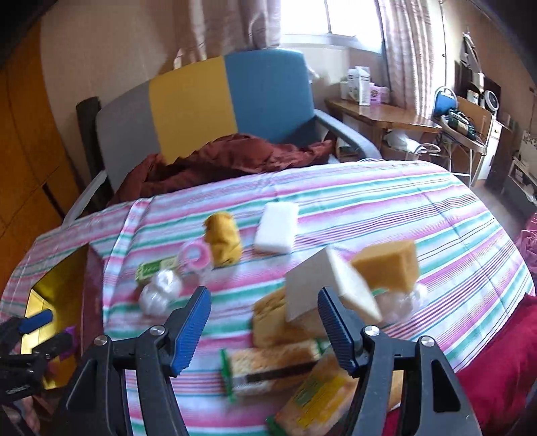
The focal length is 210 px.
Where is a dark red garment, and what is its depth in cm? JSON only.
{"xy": [228, 158], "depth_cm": 54.4}
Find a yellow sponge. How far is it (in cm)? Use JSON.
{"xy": [269, 319], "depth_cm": 20.3}
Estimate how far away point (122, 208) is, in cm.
46.3
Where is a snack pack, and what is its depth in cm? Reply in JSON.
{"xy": [275, 369], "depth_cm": 17.2}
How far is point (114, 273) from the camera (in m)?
0.315
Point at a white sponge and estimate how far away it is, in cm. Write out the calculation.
Position in the image: (277, 228)
Edge pixels: (259, 223), (297, 232)
Apparent size = sqrt((297 - 259)^2 + (232 - 223)^2) = 39 px
True size: about 6.2 cm
Depth = focal length * true size / apparent size = 210 * 6.2 / 39 = 33.4 cm
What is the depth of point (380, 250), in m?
0.212
